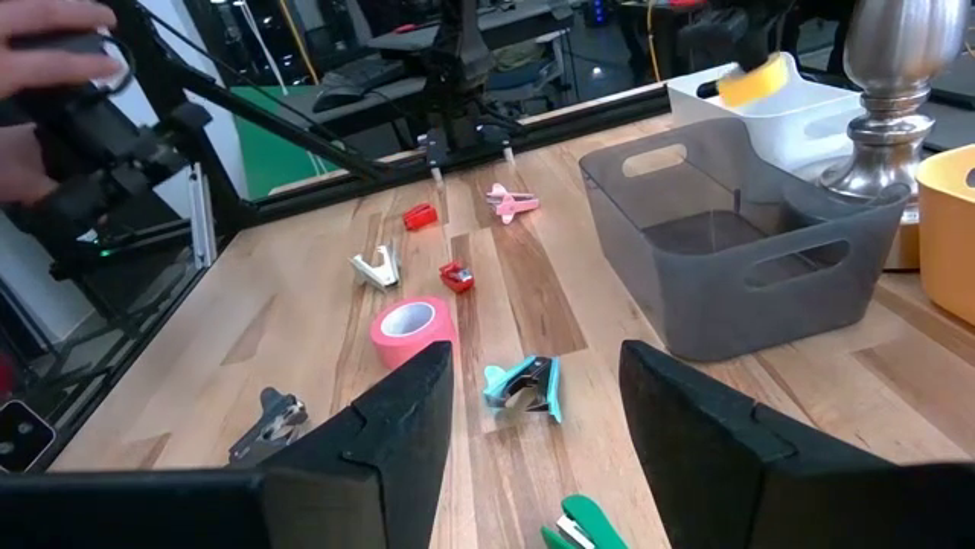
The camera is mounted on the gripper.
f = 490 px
how far left right up down to get on the orange bin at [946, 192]
Measure in cm. Round it. right by 22 centimetres, then up by 1 centimetre
would 20 centimetres of forward travel leave the gripper short of the orange bin no
Sideways distance, fingertips to the pink tape roll? Measure in cm. Round it. left by 8 centimetres
how much further forward from the gripper tips to the pink tape roll
Measure in cm. Round it. 25 centimetres
